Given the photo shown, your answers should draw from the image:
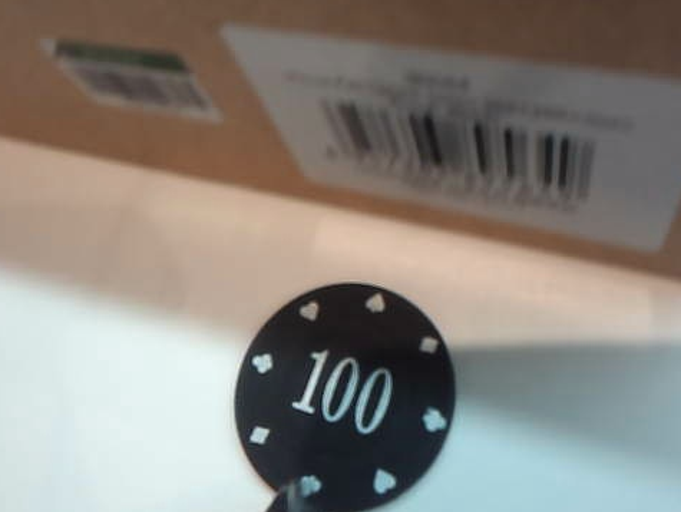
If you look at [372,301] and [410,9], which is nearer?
[410,9]

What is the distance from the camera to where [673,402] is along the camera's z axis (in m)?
0.099

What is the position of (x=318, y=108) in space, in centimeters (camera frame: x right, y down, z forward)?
(-0.3, -2.1, 9.3)

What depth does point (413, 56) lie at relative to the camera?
0.247 feet

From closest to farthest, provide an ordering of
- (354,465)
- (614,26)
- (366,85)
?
(614,26)
(366,85)
(354,465)

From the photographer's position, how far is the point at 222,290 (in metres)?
0.127

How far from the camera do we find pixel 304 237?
0.413 feet

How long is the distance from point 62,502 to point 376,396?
60 mm

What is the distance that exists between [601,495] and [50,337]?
0.105m

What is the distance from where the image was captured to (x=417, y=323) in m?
0.113

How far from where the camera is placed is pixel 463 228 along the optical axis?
0.115 metres

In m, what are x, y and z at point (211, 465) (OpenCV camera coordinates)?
(-0.022, 0.036, 0.115)

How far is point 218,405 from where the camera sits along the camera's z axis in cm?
11.8

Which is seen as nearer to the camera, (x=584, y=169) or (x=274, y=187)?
(x=584, y=169)

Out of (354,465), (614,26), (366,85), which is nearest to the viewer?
(614,26)

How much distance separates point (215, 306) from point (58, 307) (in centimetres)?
3.5

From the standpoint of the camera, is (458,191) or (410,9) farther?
(458,191)

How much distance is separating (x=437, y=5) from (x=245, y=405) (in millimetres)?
77

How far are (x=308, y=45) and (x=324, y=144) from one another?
0.024 meters

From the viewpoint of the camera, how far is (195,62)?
0.308 ft

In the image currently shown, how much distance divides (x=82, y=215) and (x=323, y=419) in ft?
0.233

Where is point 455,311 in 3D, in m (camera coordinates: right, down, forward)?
(0.020, 0.010, 0.113)

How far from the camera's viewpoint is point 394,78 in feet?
0.263
